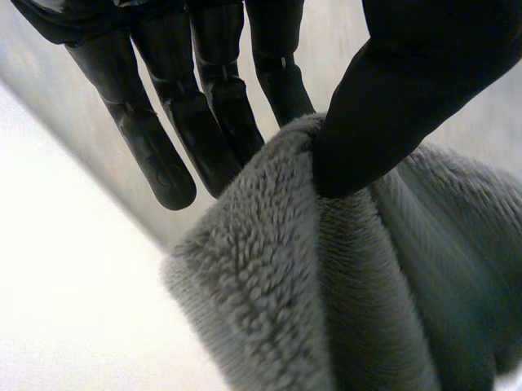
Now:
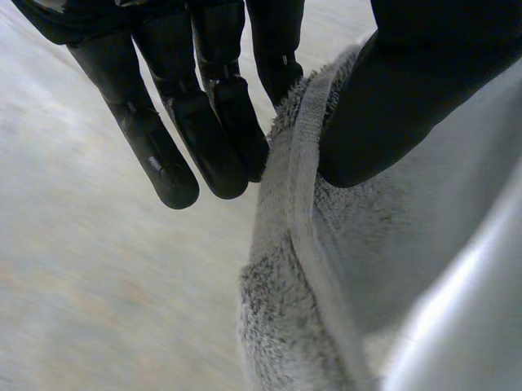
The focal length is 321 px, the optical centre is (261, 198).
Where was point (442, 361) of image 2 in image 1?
out of view
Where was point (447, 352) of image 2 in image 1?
out of view
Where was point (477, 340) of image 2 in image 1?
out of view
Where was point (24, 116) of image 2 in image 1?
out of view
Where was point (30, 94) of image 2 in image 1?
out of view
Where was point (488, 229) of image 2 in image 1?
out of view
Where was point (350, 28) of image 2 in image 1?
out of view
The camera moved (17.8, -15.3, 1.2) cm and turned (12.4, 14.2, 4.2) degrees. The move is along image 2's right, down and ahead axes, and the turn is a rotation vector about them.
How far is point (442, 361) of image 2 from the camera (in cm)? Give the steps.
In image 1: out of view, so can't triangulate
Depth: about 42.5 cm
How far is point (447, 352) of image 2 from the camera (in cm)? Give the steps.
In image 1: out of view, so can't triangulate
Depth: about 42.9 cm
